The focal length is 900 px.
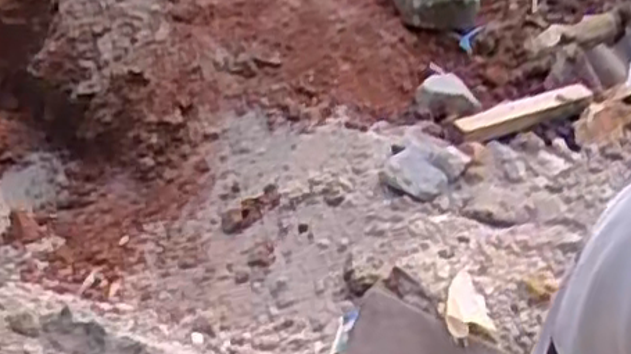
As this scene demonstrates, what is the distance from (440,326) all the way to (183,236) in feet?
1.410

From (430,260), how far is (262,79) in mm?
491

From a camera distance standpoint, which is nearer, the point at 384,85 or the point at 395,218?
the point at 395,218

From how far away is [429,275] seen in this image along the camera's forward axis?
1.060m

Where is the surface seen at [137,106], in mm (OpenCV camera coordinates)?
(-279, -111, 1400)

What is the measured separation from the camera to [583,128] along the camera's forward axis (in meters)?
1.392

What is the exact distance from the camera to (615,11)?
1668mm

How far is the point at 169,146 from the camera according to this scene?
1367mm

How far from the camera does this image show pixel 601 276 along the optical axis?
23.9 centimetres

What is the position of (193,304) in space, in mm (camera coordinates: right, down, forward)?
(-161, 168, 1187)

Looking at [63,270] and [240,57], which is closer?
[63,270]

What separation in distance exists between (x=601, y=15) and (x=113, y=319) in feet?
3.480

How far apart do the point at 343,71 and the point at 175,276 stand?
46.6cm

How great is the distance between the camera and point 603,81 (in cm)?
149.7

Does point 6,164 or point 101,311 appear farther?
point 6,164

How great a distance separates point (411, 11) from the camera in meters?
1.619

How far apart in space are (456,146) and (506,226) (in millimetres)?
180

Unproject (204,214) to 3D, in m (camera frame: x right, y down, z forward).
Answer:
(-0.161, 0.054, 1.299)

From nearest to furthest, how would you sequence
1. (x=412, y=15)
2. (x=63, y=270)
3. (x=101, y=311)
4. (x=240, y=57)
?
1. (x=101, y=311)
2. (x=63, y=270)
3. (x=240, y=57)
4. (x=412, y=15)

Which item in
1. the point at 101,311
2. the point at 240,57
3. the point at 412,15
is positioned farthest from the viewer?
the point at 412,15

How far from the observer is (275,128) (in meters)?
1.368

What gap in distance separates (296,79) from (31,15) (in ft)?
1.805

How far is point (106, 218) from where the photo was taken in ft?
4.337
